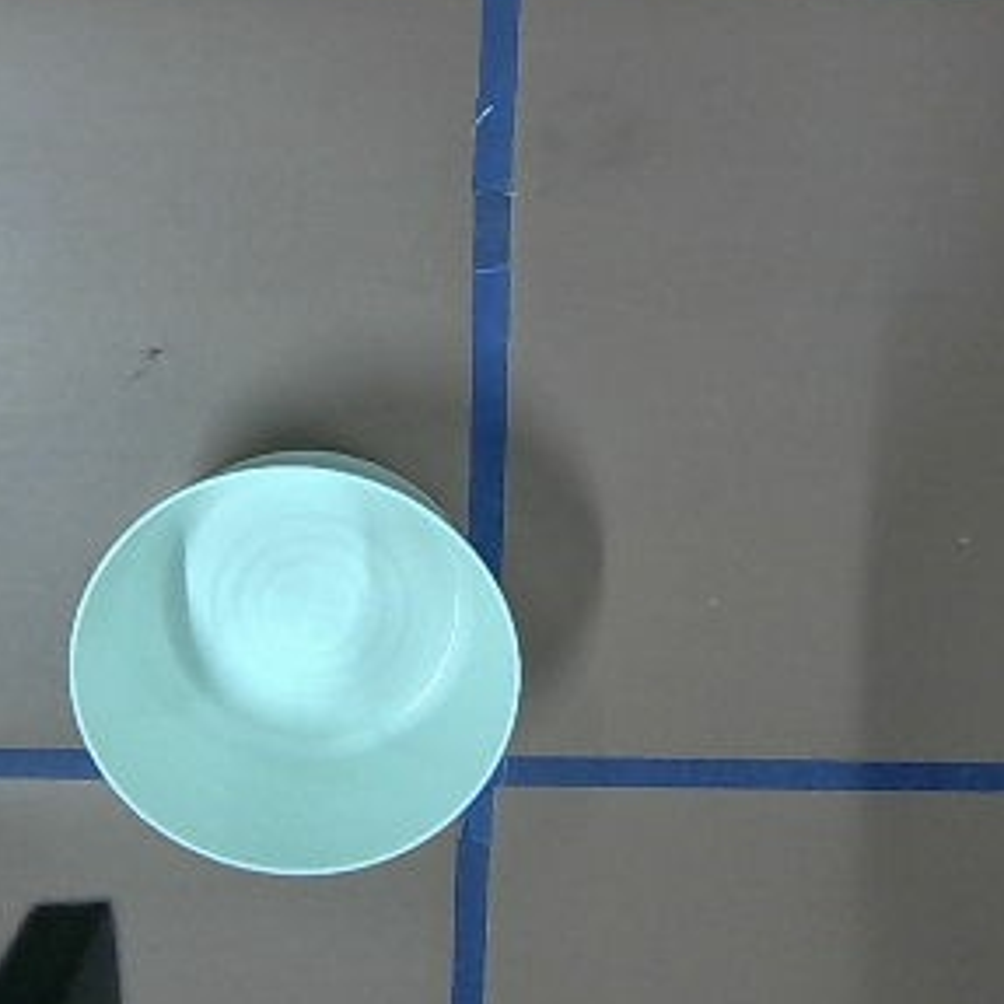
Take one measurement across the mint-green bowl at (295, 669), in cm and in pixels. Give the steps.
Actual span ≈ 11.5 cm
Edge pixels: (176, 494), (412, 850)
Span in pixels = √((412 - 176)² + (850 - 494)²) = 427 px
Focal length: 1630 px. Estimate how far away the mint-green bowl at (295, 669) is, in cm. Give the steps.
Distance from the camera = focal length · actual span / span in pixels = 1630 · 11.5 / 427 = 43.9 cm
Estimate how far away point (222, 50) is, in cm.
42.4
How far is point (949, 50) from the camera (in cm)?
42.5
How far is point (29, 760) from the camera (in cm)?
48.1
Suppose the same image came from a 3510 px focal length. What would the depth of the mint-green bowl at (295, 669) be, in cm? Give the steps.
Distance from the camera = focal length · actual span / span in pixels = 3510 · 11.5 / 427 = 94.5 cm
